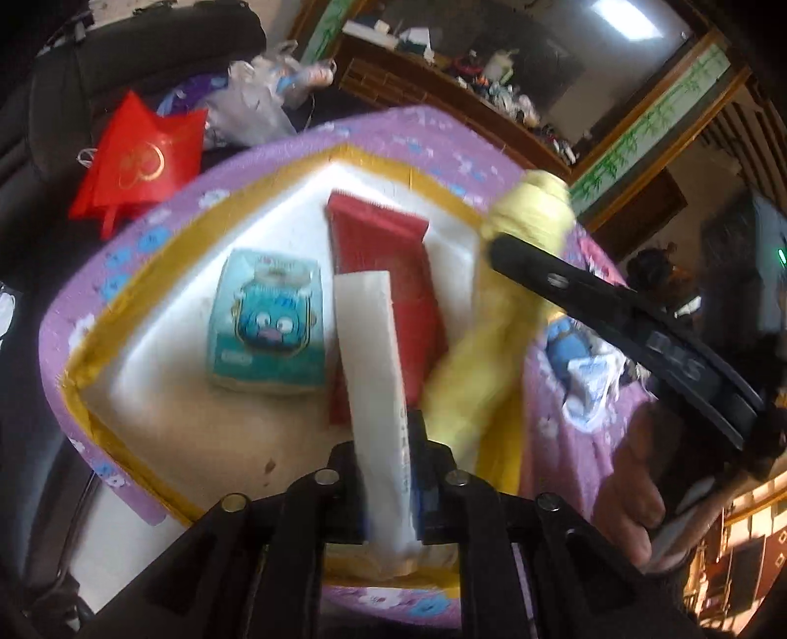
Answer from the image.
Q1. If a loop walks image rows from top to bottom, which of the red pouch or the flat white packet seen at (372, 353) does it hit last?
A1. The flat white packet.

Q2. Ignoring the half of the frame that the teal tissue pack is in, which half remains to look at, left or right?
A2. Right.

